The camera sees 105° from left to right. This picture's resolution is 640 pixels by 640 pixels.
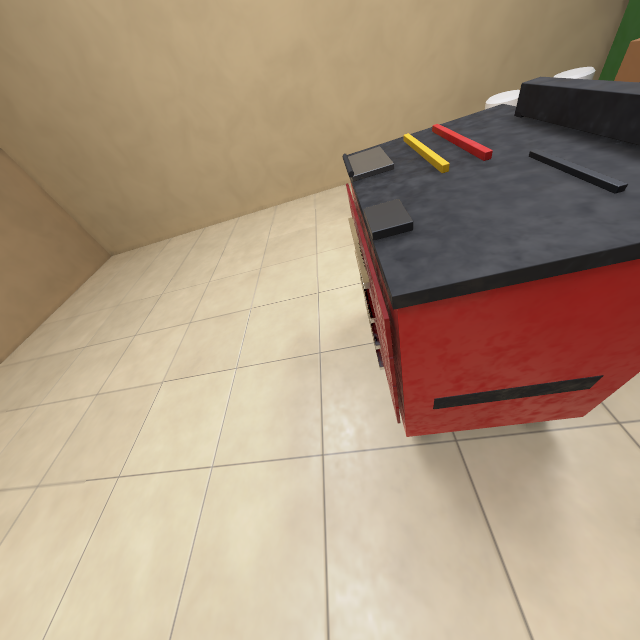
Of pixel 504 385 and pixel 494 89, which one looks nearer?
pixel 504 385

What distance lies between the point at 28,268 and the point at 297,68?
399.2 centimetres

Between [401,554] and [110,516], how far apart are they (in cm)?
142.3

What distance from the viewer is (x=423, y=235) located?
1.719ft

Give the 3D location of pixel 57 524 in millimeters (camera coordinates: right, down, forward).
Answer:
(-1393, 1085, 1301)

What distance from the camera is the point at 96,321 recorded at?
107.34 inches

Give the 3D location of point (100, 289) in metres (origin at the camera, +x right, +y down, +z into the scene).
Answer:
(-2.969, -0.412, 3.316)

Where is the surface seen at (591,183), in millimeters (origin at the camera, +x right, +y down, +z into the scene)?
(537, -270, 485)

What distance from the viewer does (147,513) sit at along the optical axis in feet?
3.982

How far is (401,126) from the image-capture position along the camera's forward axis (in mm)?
2987

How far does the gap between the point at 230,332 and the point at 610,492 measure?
211.2cm

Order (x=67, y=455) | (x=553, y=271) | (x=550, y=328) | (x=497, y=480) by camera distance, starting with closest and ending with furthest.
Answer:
(x=553, y=271) → (x=550, y=328) → (x=497, y=480) → (x=67, y=455)

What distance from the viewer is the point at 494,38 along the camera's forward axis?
8.168 feet

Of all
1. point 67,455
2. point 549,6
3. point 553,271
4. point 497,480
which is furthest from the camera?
point 549,6

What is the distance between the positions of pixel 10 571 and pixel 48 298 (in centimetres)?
321.8

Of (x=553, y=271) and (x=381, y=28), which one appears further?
(x=381, y=28)

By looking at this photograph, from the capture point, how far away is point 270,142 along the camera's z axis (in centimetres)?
307.2

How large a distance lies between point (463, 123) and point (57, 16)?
3957 millimetres

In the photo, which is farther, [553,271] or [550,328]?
[550,328]

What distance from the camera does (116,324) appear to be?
2.559 meters

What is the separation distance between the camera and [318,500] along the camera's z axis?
105.7 centimetres

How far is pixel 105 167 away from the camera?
3.224m

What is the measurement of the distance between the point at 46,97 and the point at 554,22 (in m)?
5.386
